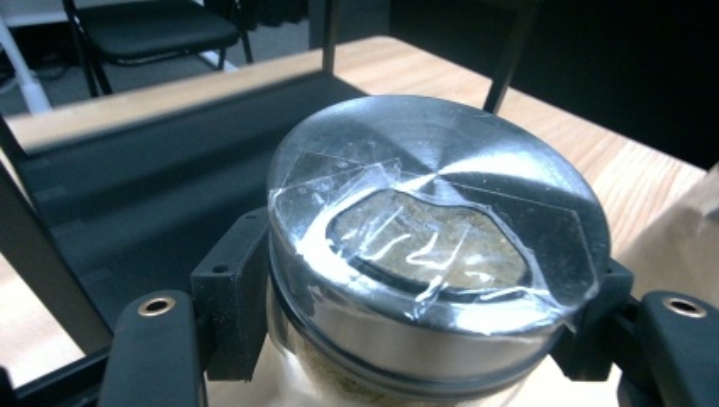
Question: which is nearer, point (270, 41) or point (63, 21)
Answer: Of point (270, 41) and point (63, 21), the shallower in depth is point (63, 21).

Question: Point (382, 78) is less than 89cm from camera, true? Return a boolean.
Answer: true

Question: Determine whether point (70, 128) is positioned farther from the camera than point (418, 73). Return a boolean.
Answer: false

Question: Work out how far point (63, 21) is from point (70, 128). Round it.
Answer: The 3D distance between point (63, 21) and point (70, 128) comes to 167cm.

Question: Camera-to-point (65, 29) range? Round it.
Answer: In this image, the depth of point (65, 29) is roughly 156cm.

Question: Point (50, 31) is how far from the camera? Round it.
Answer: The estimated depth of point (50, 31) from the camera is 154cm.

